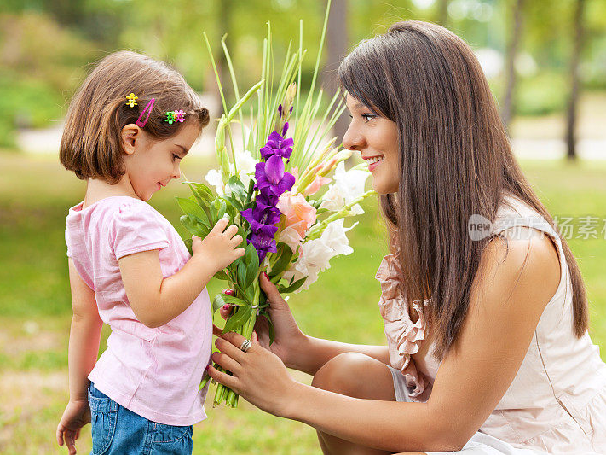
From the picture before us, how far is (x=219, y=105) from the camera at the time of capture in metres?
20.4

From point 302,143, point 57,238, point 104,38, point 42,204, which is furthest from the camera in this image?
point 104,38

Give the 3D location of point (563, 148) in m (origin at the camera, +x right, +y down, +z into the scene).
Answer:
(7.68, -2.31, 21.54)

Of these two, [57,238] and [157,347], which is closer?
[157,347]

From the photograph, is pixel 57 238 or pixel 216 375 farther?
pixel 57 238

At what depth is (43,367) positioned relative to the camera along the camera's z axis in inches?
166

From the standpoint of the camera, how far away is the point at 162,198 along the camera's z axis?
34.6ft

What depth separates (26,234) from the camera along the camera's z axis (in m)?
8.03

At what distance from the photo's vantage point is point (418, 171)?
175cm

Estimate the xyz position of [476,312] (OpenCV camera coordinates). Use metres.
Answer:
(0.40, 0.20, 1.71)

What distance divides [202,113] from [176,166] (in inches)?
5.9

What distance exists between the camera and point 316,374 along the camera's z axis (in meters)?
2.18

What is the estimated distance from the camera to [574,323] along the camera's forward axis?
1856 mm

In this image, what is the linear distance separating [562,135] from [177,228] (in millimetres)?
20572

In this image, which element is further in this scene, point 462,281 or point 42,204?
point 42,204

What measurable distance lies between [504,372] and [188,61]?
26.8m

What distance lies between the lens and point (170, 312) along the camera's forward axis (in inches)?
66.0

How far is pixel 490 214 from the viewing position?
1737mm

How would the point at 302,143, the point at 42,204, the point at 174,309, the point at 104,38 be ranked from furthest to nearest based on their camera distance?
the point at 104,38 → the point at 42,204 → the point at 302,143 → the point at 174,309

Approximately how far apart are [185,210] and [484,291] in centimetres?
75

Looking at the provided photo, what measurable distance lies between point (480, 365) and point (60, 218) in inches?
317

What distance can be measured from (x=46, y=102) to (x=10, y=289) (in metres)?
12.8

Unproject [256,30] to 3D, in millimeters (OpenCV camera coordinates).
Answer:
(-1134, -4856, 18180)
